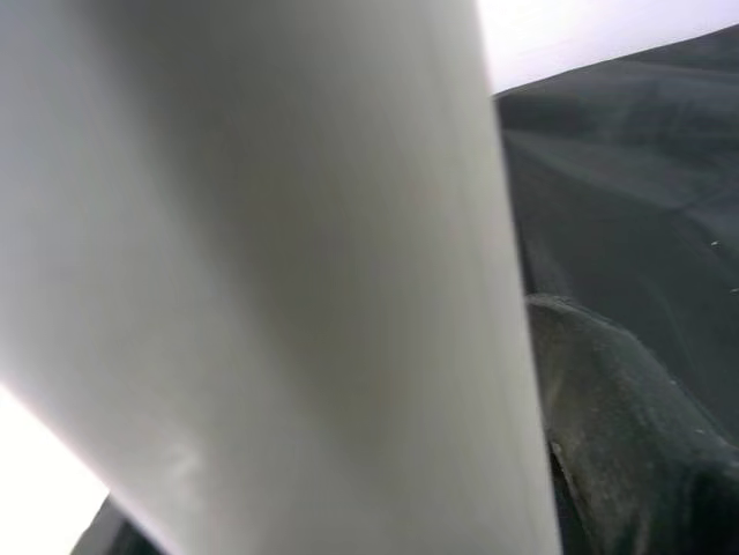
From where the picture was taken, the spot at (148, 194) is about 46 mm away.
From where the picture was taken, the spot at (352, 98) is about 54 mm away.
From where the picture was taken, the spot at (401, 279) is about 55 mm away.
